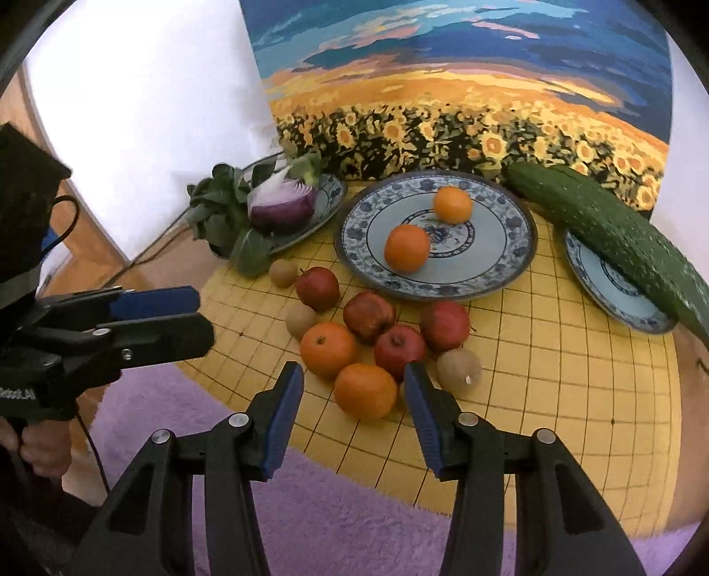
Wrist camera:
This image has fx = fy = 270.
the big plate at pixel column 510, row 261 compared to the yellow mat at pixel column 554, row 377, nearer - The yellow mat.
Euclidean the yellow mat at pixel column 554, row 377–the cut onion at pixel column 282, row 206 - 24.9 cm.
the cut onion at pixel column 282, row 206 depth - 22.6 cm.
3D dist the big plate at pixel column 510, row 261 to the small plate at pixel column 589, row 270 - 8.1 cm.
